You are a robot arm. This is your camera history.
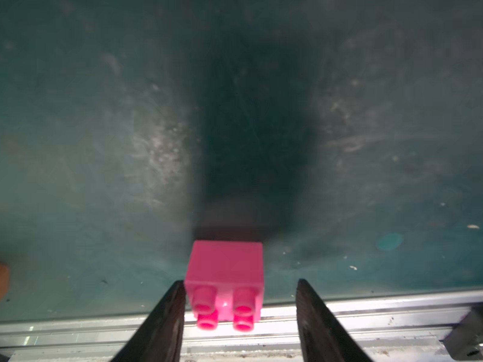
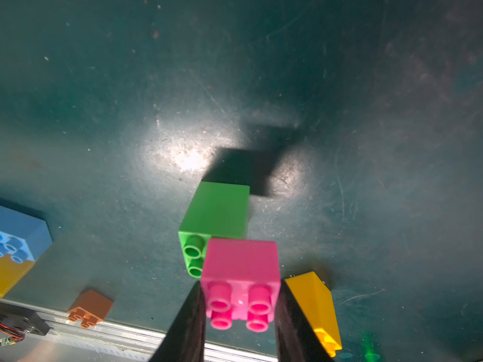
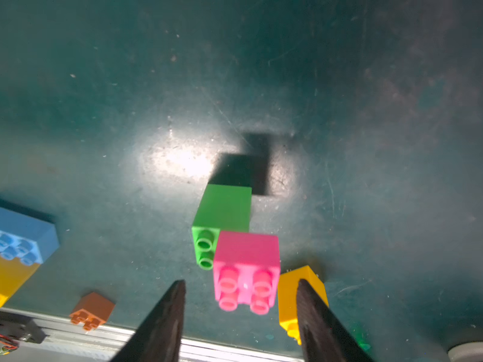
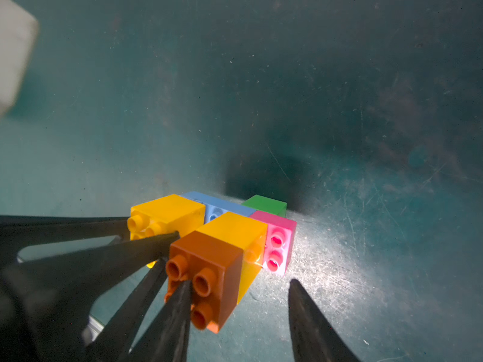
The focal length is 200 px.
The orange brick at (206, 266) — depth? The distance from the camera to the orange brick at (206, 266) is 83 millimetres.
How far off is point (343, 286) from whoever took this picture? Point (343, 286) lies at roughly 175 millimetres from the camera.
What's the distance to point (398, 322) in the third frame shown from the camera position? Relative to the camera, point (398, 322) in the third frame shown sits at a depth of 216 millimetres.
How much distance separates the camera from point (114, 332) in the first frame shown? The depth of point (114, 332) in the first frame shown is 164 millimetres.
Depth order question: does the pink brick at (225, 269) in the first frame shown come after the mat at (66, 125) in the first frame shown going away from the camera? yes
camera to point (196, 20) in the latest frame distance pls The depth of point (196, 20) in the latest frame is 191 millimetres.
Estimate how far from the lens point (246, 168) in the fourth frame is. Point (246, 168) in the fourth frame is at a depth of 192 millimetres.
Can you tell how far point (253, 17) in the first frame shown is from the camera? Point (253, 17) in the first frame shown is at a depth of 47 millimetres.
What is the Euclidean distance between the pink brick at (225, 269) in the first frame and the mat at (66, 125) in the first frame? A straight line from the pink brick at (225, 269) in the first frame to the mat at (66, 125) in the first frame would be 74 millimetres long.
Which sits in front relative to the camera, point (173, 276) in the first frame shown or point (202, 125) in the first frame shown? When point (173, 276) in the first frame shown and point (202, 125) in the first frame shown are compared by distance to the camera, the closer is point (202, 125) in the first frame shown.
